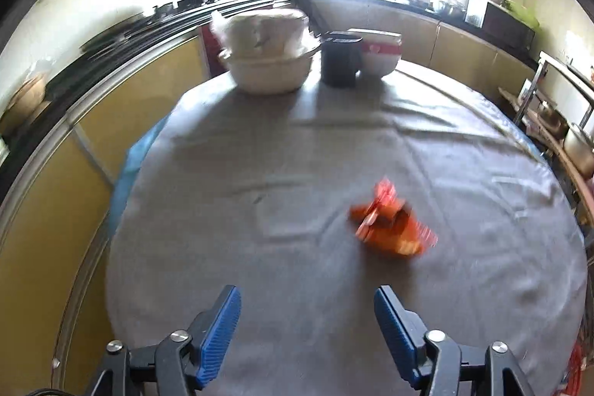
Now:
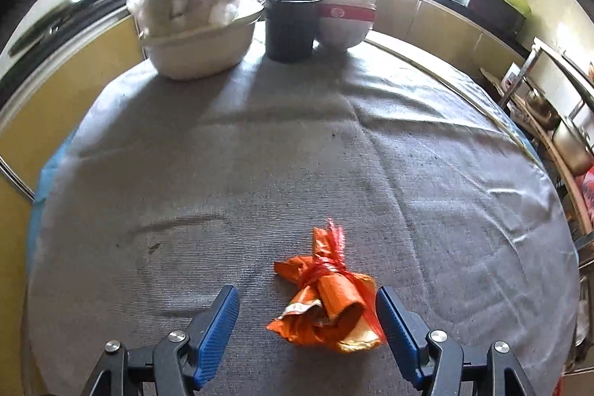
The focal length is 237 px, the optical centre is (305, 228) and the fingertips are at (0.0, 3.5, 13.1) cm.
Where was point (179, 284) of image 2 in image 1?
[279, 221]
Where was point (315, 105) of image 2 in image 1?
[362, 119]
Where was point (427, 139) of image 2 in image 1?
[445, 143]
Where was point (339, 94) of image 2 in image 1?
[379, 111]
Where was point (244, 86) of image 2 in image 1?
[309, 103]
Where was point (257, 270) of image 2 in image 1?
[335, 214]
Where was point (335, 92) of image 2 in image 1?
[376, 110]
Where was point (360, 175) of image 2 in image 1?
[398, 164]
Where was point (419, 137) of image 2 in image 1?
[439, 142]
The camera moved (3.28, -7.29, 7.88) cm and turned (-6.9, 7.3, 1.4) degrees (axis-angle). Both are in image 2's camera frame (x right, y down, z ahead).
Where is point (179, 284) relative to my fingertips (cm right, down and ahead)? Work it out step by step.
Match in image 1: (279, 221)
Lens distortion: too large to triangulate
Depth by eye: about 14.9 cm
Right of the camera: about -9.0 cm
Down from the camera: about 4.0 cm
Offset = (right, down, depth) - fingertips = (-9.0, 4.0, 14.9) - (0.0, 3.5, 13.1) = (-9.0, 0.5, 1.8) cm
If I closed now, would that point be between the fingertips? no
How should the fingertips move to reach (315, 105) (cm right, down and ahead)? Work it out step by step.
Match in image 1: (362, 119)
Lens distortion: too large to triangulate
Depth by eye: about 24.1 cm
Right of the camera: about 1.1 cm
Down from the camera: about -13.8 cm
Offset = (right, down, depth) - fingertips = (1.1, -13.8, 24.1) - (0.0, 3.5, 13.1) = (1.1, -17.3, 11.0) cm
If I closed now, would that point be between the fingertips? no
